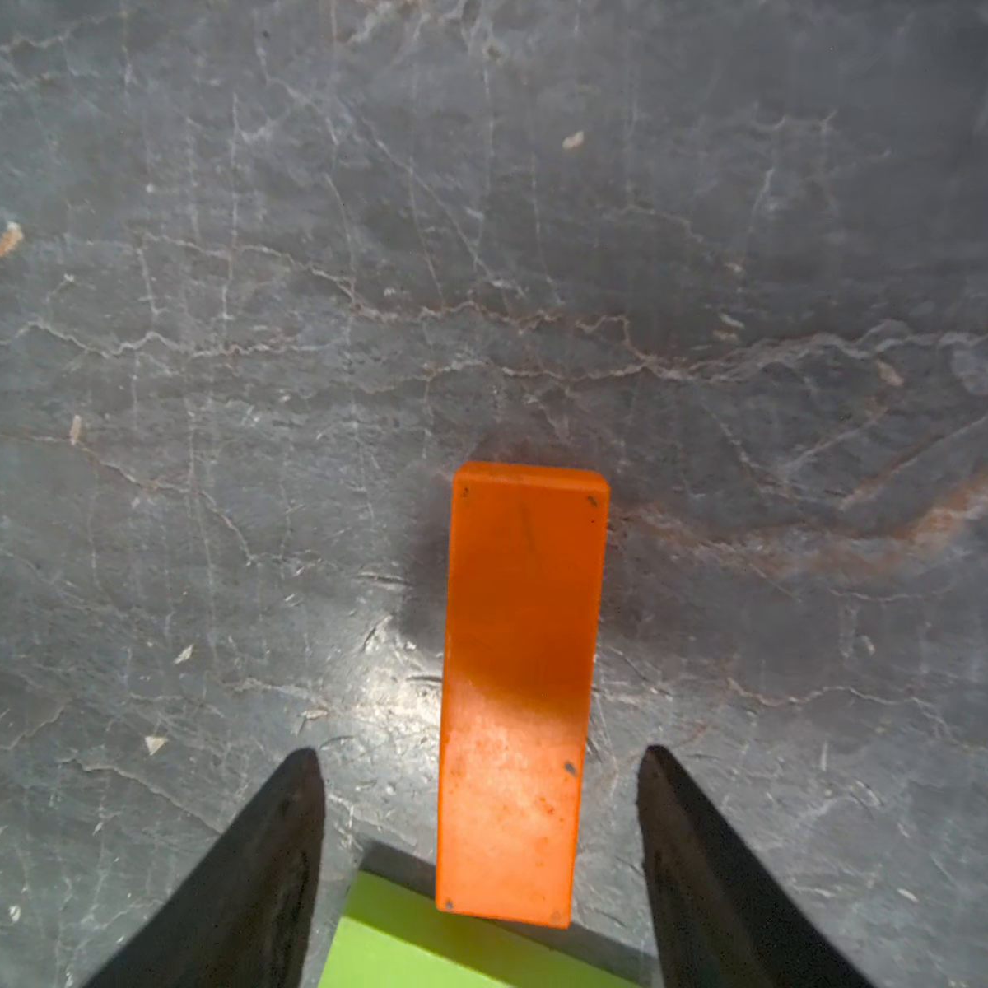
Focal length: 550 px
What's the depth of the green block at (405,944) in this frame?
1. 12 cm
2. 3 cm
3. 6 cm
1
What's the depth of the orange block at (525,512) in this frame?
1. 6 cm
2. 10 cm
2
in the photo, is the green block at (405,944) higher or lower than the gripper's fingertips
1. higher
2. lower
2
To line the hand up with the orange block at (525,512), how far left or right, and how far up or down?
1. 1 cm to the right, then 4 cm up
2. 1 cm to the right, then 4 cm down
1
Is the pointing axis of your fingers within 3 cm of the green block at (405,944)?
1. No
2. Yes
1
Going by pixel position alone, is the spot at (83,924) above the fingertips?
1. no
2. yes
1
